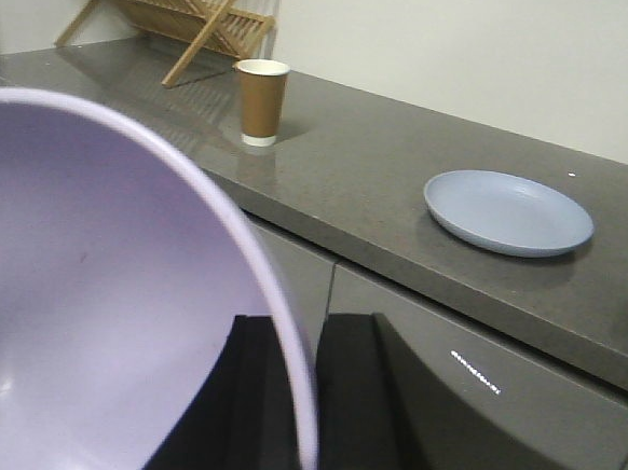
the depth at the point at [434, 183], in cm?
The depth is 79.3cm.

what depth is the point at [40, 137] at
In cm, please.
About 12.3cm.

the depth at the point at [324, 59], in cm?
I'd say 133.1cm.

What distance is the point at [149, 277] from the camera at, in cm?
Maybe 15.8cm.

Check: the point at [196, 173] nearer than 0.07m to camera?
No

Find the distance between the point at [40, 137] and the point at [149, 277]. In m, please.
Roughly 0.052m.

